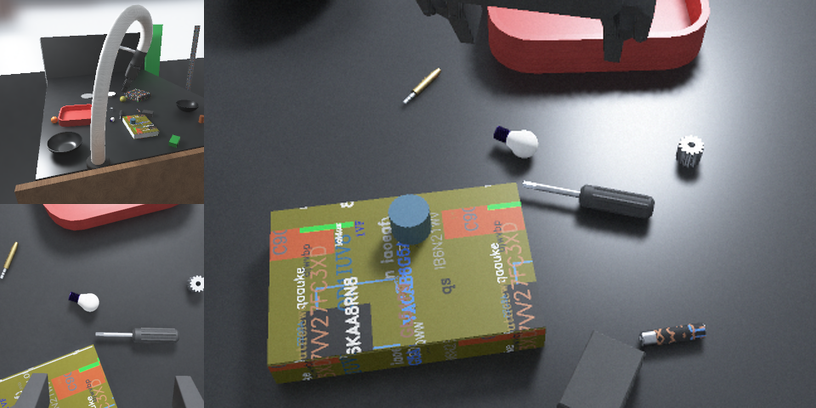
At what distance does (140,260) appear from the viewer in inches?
14.20

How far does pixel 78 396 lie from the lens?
33.0 cm

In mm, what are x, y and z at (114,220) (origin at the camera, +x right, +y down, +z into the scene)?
(15, -106, 356)

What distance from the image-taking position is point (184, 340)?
14.12 inches

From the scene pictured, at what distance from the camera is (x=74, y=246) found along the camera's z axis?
0.361 metres

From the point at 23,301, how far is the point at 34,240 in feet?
0.253

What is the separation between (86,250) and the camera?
0.361 meters

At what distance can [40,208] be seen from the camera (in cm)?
36.1

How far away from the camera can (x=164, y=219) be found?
36.2 cm

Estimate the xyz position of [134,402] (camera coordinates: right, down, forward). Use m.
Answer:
(0.041, 0.121, 0.357)

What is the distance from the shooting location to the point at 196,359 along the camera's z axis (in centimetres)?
35.8

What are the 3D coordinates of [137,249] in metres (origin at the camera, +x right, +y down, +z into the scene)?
(0.045, -0.071, 0.361)

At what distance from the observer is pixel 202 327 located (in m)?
0.359
